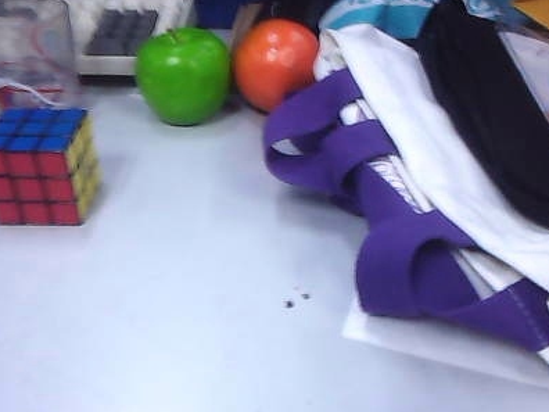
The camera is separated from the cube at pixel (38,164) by 38 cm.
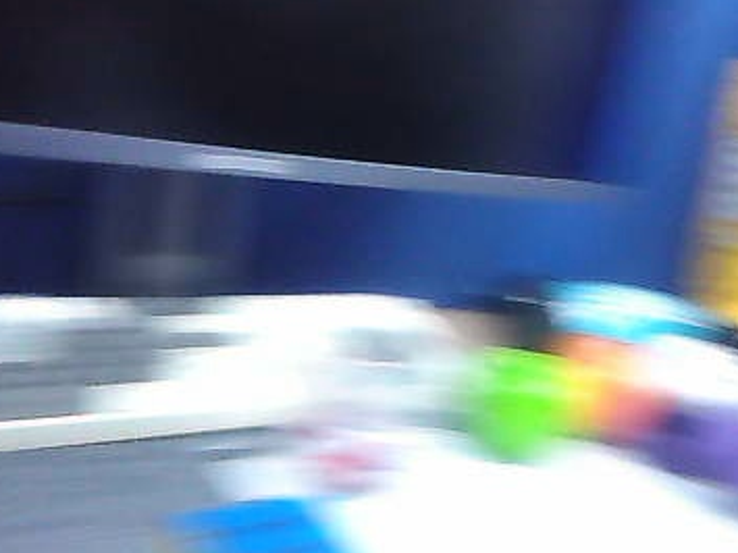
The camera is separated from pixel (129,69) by 55 cm.
